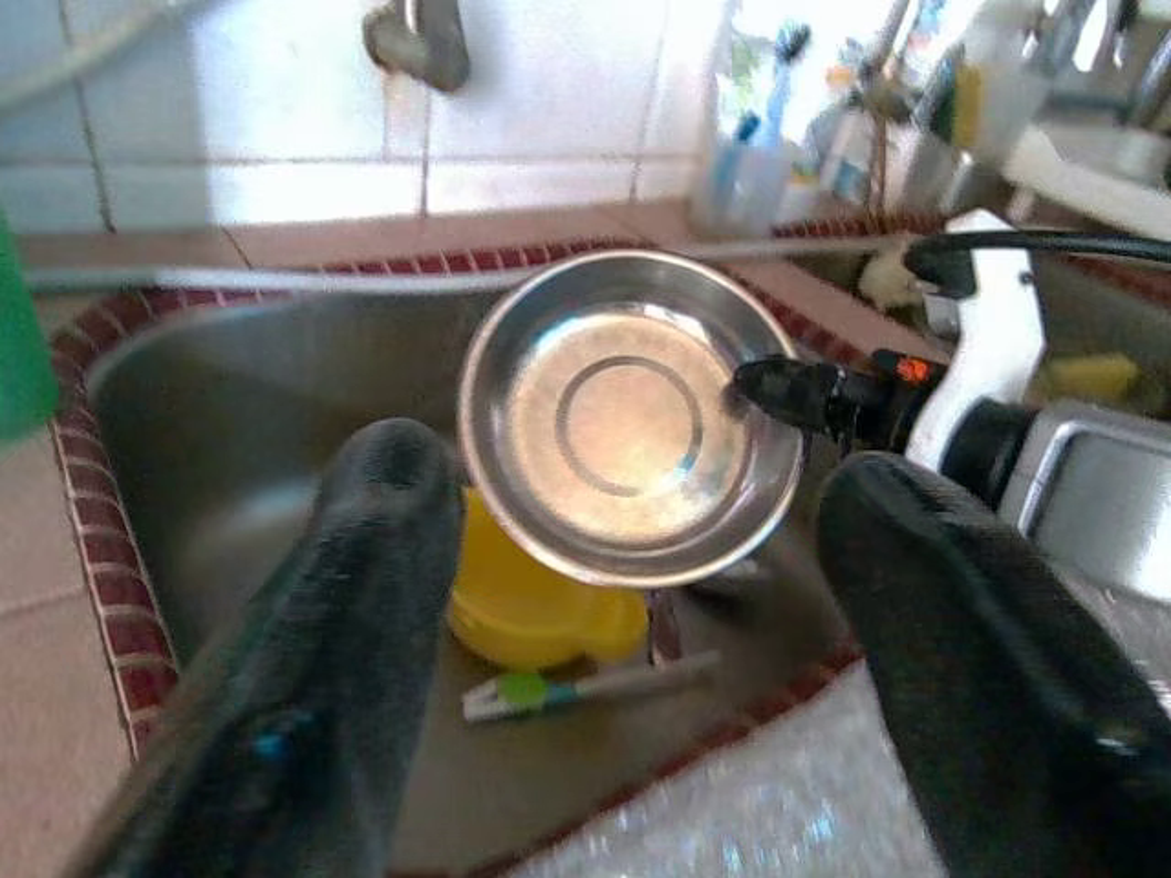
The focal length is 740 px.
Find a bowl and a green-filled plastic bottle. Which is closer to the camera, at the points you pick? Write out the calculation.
Bowl: pixel (615, 452), depth ≈ 34.6 cm
Green-filled plastic bottle: pixel (26, 374), depth ≈ 26.8 cm
Comparison: 26.8 < 34.6
Answer: green-filled plastic bottle
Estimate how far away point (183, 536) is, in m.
0.39
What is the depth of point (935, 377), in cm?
27.6
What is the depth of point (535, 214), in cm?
56.3
